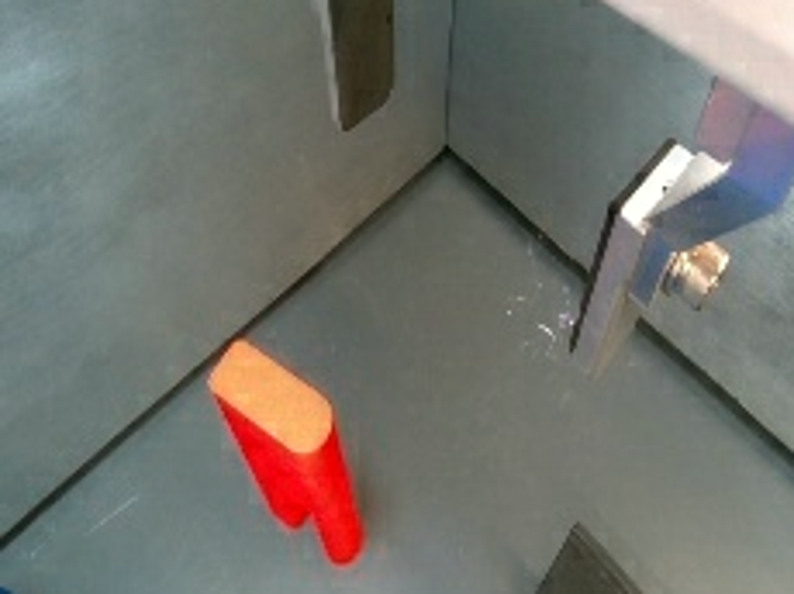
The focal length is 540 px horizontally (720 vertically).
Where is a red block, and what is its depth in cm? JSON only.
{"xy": [288, 433], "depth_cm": 20.0}
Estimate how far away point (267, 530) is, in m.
0.287
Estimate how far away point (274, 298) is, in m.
0.354
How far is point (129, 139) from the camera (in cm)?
30.0
